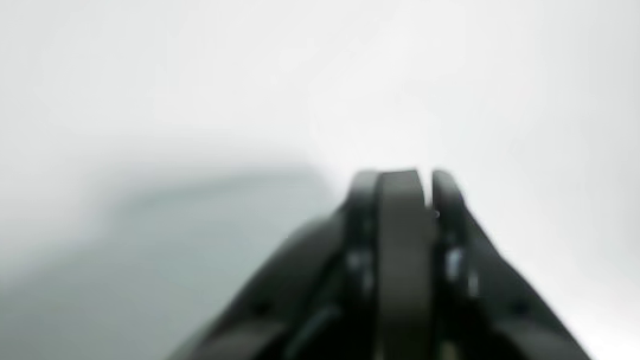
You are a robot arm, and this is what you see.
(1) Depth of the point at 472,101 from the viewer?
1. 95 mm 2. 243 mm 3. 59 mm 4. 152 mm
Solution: 4
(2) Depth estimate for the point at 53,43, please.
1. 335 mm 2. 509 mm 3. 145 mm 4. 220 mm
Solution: 3
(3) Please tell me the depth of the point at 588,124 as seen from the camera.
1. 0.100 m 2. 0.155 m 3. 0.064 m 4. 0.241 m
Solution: 2
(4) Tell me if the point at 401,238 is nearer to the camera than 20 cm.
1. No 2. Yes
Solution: 2
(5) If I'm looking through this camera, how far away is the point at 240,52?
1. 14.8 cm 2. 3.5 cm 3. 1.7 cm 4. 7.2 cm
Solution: 1
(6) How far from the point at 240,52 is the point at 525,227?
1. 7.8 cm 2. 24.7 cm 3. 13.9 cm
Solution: 1
